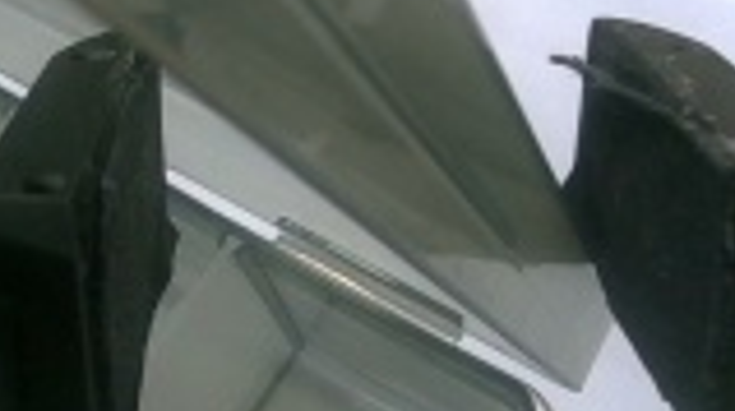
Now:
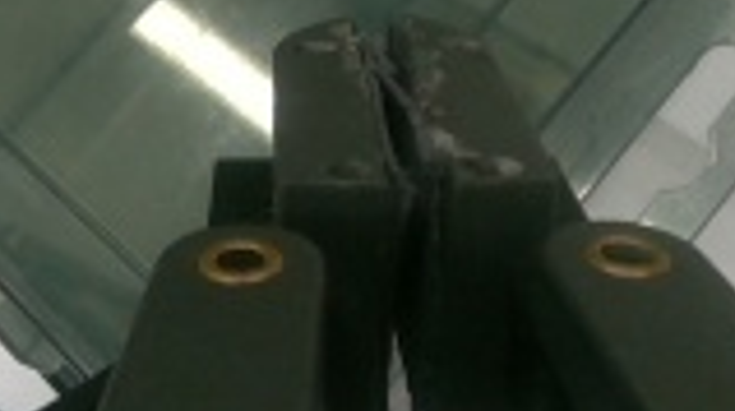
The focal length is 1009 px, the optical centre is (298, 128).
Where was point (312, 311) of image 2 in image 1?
on the gripper
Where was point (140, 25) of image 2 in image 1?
out of view
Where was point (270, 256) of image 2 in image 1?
on the gripper
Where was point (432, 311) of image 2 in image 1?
on the gripper
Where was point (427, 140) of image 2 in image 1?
on the gripper
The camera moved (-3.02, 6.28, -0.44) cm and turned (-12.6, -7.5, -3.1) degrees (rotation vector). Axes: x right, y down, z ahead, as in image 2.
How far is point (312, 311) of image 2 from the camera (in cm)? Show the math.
In image 1: it moves with the camera, so can't triangulate
Depth ≈ 6.9 cm
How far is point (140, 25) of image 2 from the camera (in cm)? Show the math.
In image 1: out of view, so can't triangulate
Depth ≈ 19.6 cm
